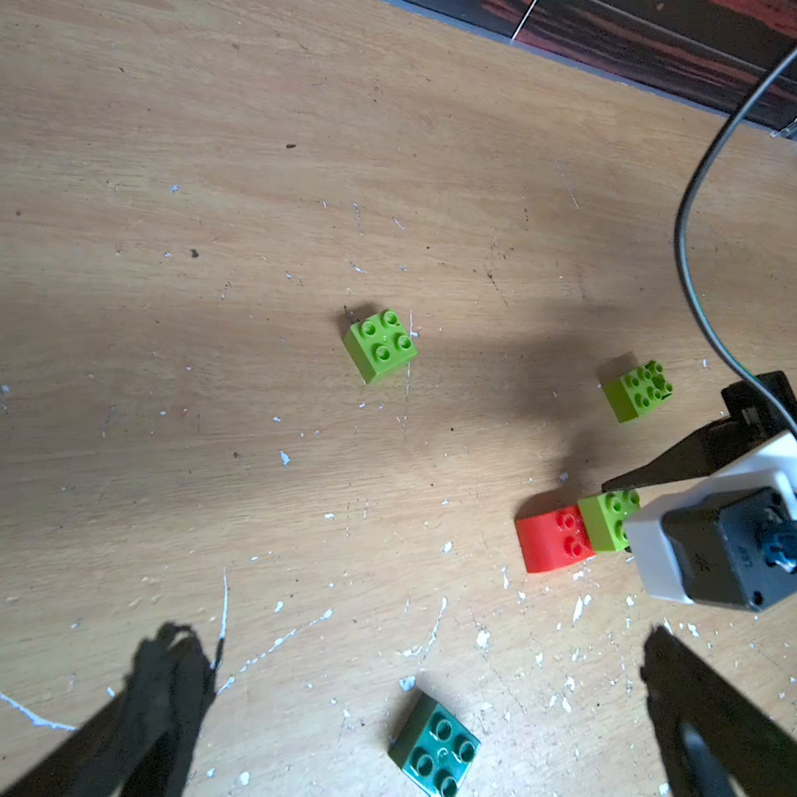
From the wrist camera view, how far is the dark green brick from the fingertips? In cm, please. Answer in a sentence.
Answer:
The gap is 16.8 cm.
